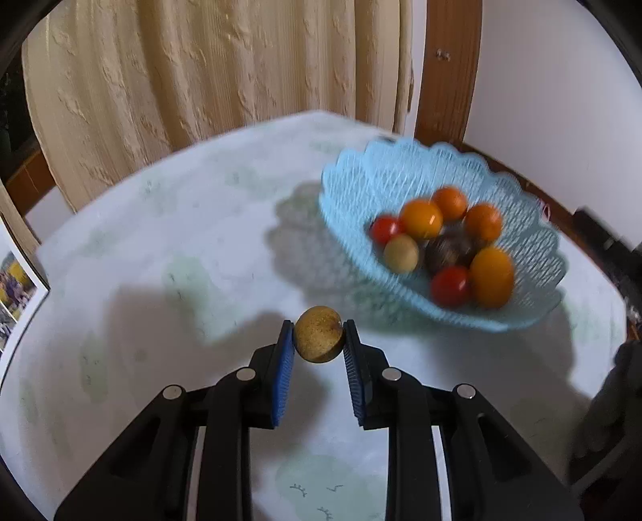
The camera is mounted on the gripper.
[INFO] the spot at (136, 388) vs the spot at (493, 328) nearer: spot at (493, 328)
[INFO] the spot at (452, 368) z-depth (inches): 5
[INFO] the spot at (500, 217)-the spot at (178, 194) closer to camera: spot at (500, 217)
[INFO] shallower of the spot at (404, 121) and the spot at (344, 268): spot at (344, 268)
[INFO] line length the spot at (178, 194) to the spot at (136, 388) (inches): 9
